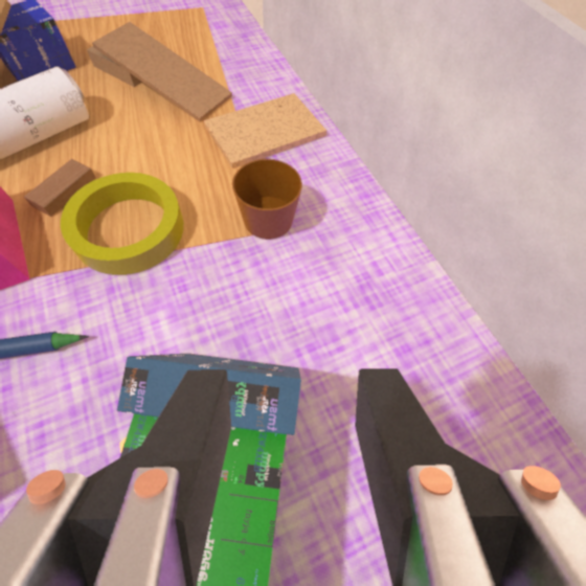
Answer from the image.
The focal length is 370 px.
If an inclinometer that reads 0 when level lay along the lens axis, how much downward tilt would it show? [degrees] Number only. 61
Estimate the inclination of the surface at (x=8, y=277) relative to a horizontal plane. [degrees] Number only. 90
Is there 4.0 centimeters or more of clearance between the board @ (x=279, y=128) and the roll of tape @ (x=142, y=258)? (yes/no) Yes
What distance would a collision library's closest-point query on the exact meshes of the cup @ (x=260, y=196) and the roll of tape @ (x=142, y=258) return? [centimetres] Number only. 5.4
